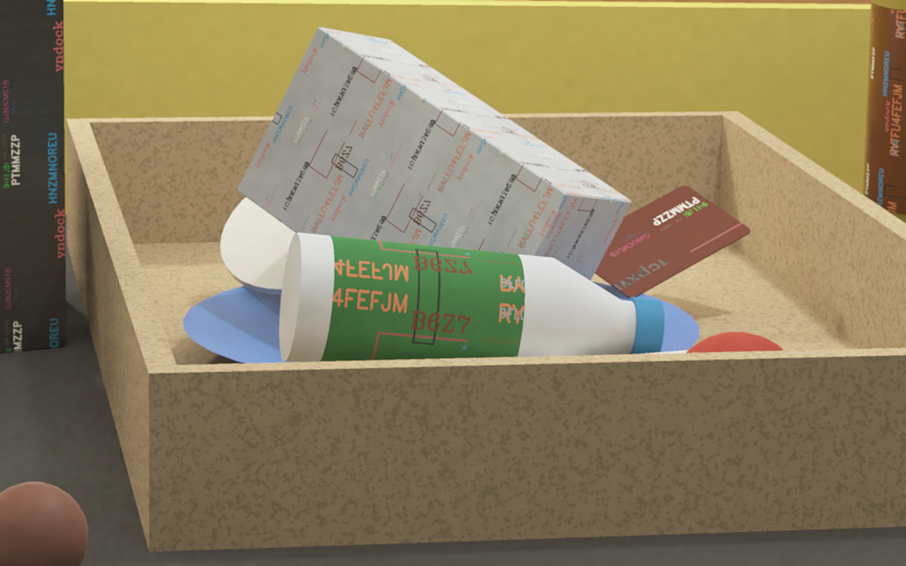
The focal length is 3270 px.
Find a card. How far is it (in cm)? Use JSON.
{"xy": [666, 240], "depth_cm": 173.6}
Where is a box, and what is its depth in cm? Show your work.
Location: (420, 163)
Endpoints: (280, 105), (599, 263)
Span in the image = sqrt((599 - 280)^2 + (263 - 105)^2) = 356 px
True span ≈ 17.9 cm
Depth = focal length * true span / span in the image = 3270 * 17.9 / 356 = 164.4 cm
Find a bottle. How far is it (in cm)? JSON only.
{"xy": [448, 305], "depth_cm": 147.5}
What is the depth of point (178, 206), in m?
1.903
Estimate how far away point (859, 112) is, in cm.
209.1
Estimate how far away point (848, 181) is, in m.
2.101
